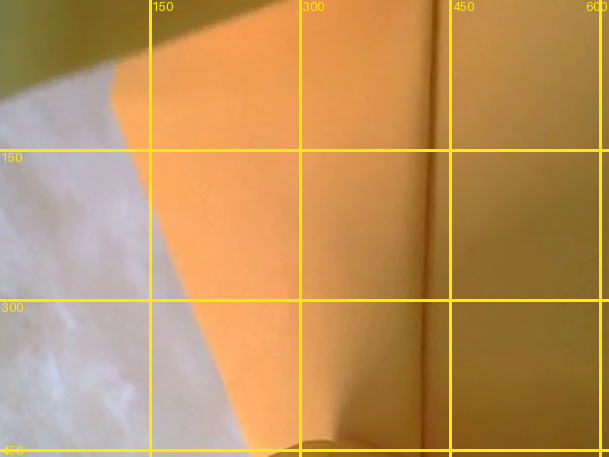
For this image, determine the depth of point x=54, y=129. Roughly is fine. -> Relative to the camera, point x=54, y=129 sits at a depth of 122 mm.
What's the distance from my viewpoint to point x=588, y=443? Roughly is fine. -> Point x=588, y=443 has a depth from the camera of 66 mm.
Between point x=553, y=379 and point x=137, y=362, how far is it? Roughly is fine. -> The straight-line distance between point x=137, y=362 and point x=553, y=379 is 81 mm.
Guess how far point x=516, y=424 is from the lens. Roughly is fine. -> Seen from the camera, point x=516, y=424 lies at a depth of 71 mm.
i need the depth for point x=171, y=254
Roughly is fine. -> Relative to the camera, point x=171, y=254 sits at a depth of 107 mm.
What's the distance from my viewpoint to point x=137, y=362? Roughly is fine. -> In this image, the depth of point x=137, y=362 is roughly 126 mm.
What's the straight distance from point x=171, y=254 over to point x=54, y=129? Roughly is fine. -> Straight-line distance, point x=171, y=254 to point x=54, y=129: 35 mm.
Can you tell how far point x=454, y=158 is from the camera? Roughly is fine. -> Measured from the camera, point x=454, y=158 is 67 mm away.
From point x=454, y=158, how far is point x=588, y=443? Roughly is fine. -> Between point x=454, y=158 and point x=588, y=443, the distance is 31 mm.
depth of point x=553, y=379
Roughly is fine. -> Point x=553, y=379 has a depth from the camera of 67 mm.
